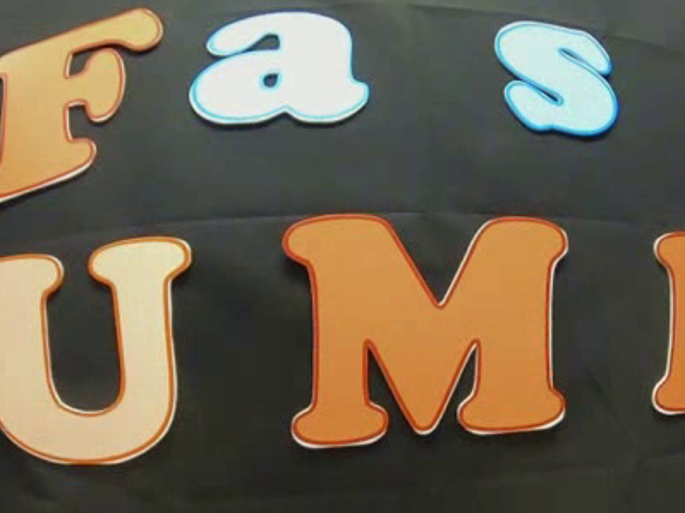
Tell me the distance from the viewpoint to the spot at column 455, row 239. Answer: 27.2 inches
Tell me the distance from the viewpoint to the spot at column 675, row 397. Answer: 26.6 inches
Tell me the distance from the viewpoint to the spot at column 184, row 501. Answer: 24.6 inches
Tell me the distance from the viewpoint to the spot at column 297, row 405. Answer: 25.7 inches
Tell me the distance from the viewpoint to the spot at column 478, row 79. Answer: 28.9 inches
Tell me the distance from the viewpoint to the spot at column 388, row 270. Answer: 26.7 inches
